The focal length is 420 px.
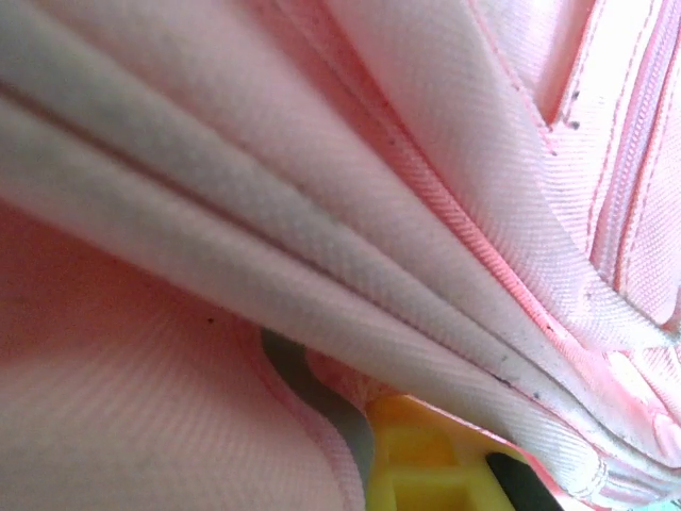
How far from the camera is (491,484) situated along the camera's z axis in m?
0.056

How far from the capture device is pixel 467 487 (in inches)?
2.27

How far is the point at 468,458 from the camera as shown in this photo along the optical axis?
0.204 ft

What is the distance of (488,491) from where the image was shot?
5.6 cm

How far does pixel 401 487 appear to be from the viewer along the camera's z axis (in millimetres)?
56

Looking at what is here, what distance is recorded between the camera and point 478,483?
5.7 cm

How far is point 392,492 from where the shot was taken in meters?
0.054

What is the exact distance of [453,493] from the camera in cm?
5.8
